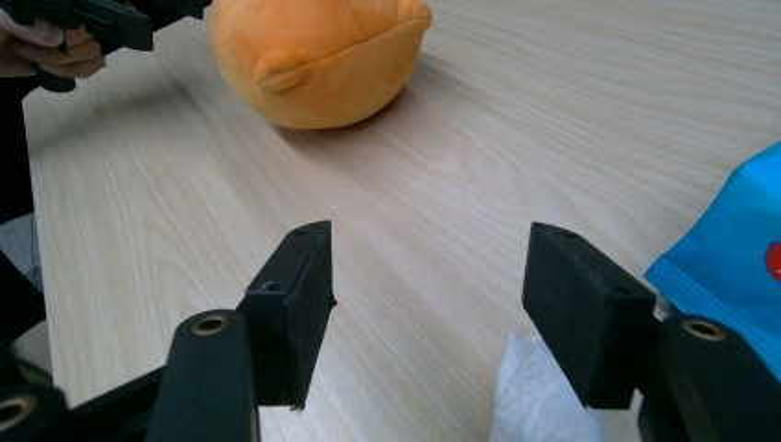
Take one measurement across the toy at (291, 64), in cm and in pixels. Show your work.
Actual size ≈ 12.0 cm
Edges: (216, 64), (413, 64)
Apparent size = 413 − 216 = 197 px
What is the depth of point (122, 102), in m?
0.394
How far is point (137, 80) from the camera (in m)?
0.422
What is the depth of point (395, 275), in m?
0.196
